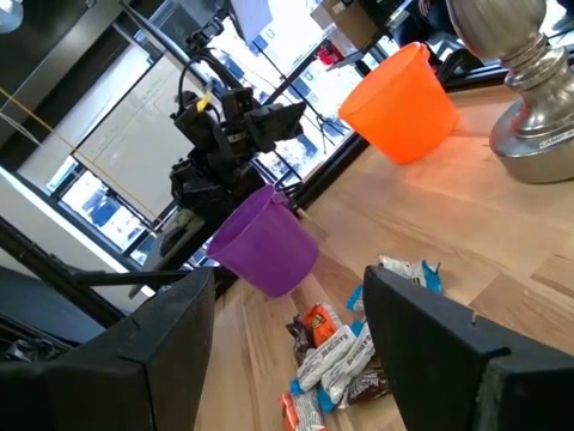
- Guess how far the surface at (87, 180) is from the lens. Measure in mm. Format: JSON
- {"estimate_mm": 3361}
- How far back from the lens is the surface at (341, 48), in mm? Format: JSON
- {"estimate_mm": 2624}
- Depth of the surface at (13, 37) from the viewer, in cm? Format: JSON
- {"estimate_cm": 296.7}
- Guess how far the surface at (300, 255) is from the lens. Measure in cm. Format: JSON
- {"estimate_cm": 56.6}
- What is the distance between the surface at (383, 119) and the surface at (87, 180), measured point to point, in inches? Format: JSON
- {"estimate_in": 134.6}
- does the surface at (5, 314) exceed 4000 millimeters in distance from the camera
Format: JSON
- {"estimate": false}
